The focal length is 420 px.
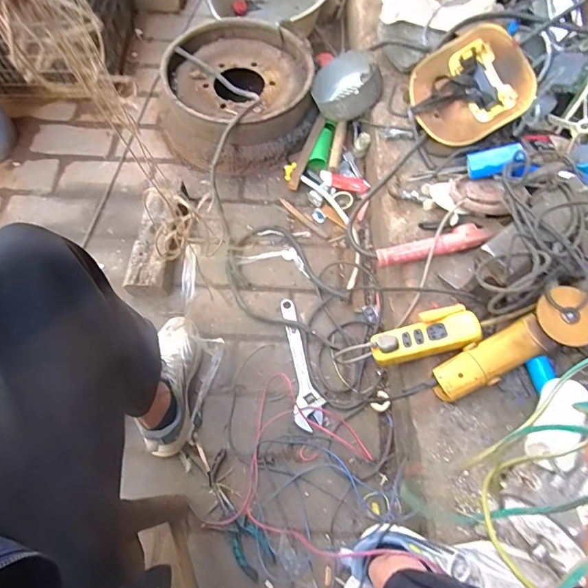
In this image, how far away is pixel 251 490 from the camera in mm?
798

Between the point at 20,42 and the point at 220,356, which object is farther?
the point at 220,356

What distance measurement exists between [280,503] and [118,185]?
2.933ft

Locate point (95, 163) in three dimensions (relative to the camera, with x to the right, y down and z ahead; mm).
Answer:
(-556, -366, 1165)

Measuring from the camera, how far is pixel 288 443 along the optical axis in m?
0.842

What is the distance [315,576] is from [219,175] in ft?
3.098

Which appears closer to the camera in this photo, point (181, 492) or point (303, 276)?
point (181, 492)

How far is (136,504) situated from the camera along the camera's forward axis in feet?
2.012

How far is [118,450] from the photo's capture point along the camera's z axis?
467 mm

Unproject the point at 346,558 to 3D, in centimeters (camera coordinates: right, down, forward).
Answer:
(7.7, 38.6, 60.8)

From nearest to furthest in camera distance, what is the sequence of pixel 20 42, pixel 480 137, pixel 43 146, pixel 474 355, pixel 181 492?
1. pixel 20 42
2. pixel 474 355
3. pixel 181 492
4. pixel 480 137
5. pixel 43 146

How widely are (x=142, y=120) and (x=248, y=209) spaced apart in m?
0.467

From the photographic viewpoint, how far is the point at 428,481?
0.701 meters

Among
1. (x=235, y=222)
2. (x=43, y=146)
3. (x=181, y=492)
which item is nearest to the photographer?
(x=181, y=492)

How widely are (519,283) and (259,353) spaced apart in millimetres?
520

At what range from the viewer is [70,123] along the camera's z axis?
4.108 ft

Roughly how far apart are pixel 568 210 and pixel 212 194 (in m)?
0.796

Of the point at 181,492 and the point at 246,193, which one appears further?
the point at 246,193

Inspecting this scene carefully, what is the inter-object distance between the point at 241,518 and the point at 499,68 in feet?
3.506

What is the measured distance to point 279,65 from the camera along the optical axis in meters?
1.176

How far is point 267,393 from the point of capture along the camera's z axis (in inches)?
34.90

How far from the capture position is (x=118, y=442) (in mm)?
470

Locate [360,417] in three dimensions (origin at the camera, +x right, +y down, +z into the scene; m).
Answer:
(0.140, 0.259, 0.877)
